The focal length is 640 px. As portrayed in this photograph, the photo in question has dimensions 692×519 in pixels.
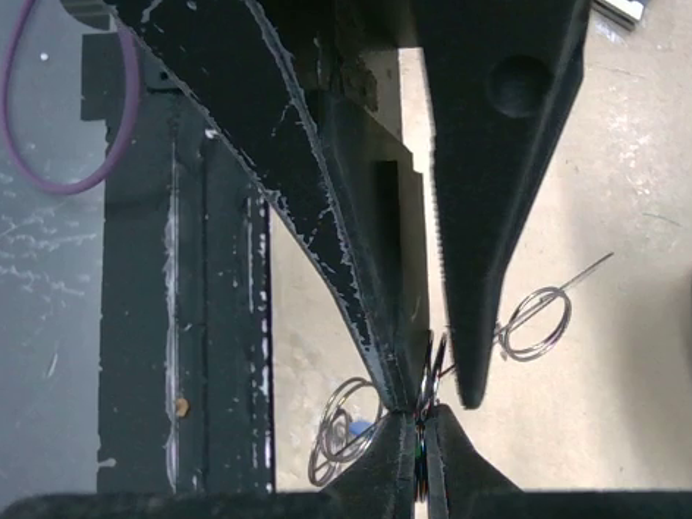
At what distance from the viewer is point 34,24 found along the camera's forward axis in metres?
0.50

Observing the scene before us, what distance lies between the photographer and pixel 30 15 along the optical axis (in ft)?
1.63

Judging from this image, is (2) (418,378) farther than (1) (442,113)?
Yes

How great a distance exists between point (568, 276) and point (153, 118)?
0.31 meters

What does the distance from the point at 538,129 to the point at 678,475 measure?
388 millimetres

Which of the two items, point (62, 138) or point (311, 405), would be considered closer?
point (311, 405)

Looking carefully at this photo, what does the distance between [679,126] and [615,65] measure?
6.4cm

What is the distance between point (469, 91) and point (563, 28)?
0.047 feet

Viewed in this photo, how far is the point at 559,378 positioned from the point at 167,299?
0.877 ft

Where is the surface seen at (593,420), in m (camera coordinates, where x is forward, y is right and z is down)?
(0.399, 0.163, 0.106)

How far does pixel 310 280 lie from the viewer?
1.454 ft

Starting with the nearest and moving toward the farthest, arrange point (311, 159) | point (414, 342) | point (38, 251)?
1. point (311, 159)
2. point (414, 342)
3. point (38, 251)

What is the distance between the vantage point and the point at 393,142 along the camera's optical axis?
116 mm

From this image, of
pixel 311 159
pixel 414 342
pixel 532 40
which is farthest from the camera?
pixel 414 342

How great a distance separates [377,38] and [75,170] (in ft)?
1.35

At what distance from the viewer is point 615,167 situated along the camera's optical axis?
1.408ft

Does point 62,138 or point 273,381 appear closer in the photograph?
point 273,381

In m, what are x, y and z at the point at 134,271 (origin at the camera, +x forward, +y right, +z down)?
(0.452, -0.141, 0.009)

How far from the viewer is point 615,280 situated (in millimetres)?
414

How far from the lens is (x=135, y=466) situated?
16.77 inches

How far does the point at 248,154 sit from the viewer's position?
0.312 feet

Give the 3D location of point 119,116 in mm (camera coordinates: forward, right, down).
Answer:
(475, -157, -100)

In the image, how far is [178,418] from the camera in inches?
16.92
